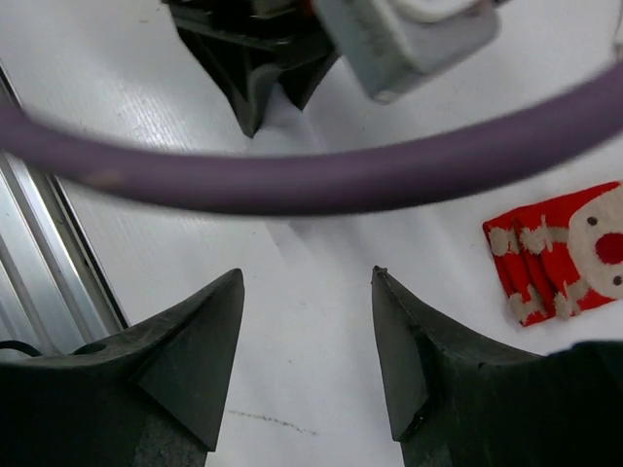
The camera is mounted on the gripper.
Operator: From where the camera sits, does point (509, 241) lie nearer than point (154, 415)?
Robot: Nope
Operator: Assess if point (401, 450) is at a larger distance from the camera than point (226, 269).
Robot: Nope
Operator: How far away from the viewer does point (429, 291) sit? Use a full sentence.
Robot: The z-distance from the camera to point (429, 291) is 0.276 m.
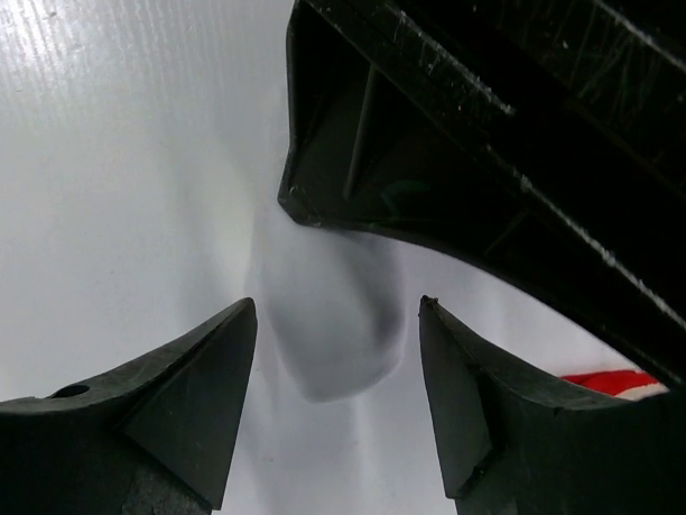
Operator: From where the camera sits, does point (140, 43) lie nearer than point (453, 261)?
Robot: Yep
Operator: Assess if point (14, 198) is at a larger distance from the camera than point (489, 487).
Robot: Yep
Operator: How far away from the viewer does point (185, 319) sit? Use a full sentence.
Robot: The z-distance from the camera to point (185, 319) is 0.177 m.
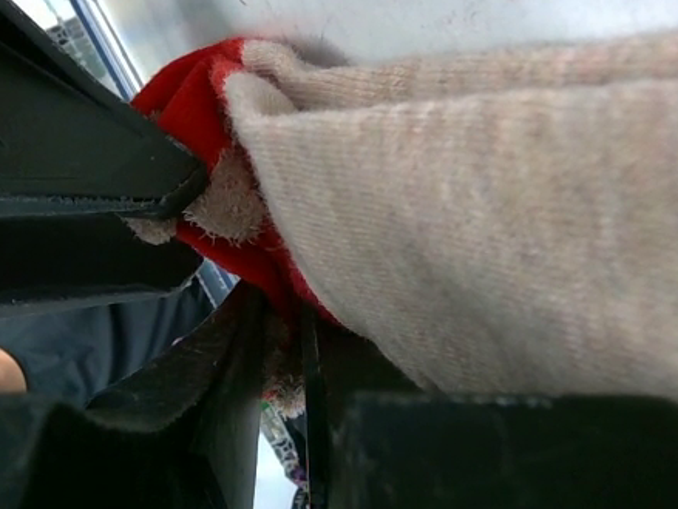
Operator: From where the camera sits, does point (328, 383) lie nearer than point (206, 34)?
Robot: Yep
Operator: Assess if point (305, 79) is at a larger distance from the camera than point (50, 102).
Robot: Nope
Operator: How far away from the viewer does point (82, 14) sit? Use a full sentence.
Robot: The z-distance from the camera to point (82, 14) is 0.386 m.
